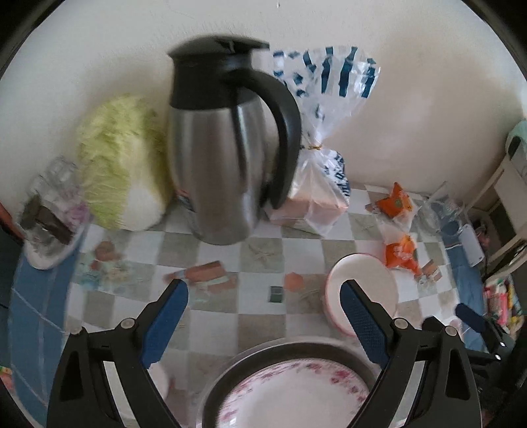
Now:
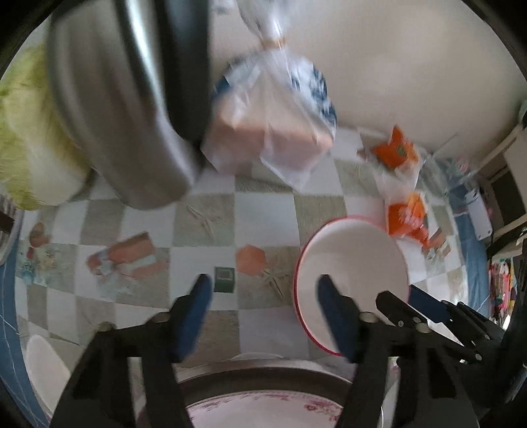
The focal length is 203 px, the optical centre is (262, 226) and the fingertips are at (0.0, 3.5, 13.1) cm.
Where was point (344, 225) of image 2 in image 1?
[355, 258]
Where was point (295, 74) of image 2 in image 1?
[327, 164]
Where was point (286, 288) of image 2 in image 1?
[316, 301]
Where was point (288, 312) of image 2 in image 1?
[317, 317]
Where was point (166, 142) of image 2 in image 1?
[246, 203]
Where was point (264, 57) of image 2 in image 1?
[310, 154]
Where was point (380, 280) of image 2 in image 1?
[380, 298]
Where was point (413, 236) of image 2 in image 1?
[405, 266]
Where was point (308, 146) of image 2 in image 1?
[333, 210]
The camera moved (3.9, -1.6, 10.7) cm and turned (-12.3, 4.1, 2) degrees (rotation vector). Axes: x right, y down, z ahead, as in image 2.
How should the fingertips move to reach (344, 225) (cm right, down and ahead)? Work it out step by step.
Same point in image 1: (355, 258)
Lens distortion: too large to triangulate
Depth by eye ≈ 15.8 cm
Right of the camera ≈ 6.7 cm
Down from the camera ≈ -0.1 cm
From the fingertips = (right, down, depth) - fingertips = (6.7, -0.1, 15.8) - (0.0, 3.5, 13.1) = (6.7, -3.6, 2.7) cm
Would the fingertips close on that exact spot? no
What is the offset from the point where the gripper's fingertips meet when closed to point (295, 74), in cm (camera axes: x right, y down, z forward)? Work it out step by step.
Same point in image 1: (327, 164)
Lens distortion: too large to triangulate
Depth by eye ≈ 13.0 cm
Right of the camera ≈ 2.7 cm
Down from the camera ≈ -12.4 cm
From the fingertips = (right, down, depth) - fingertips = (2.7, -12.4, 13.0) - (0.0, 3.5, 13.1) = (2.7, -15.9, -0.1) cm
Would the fingertips close on that exact spot? no
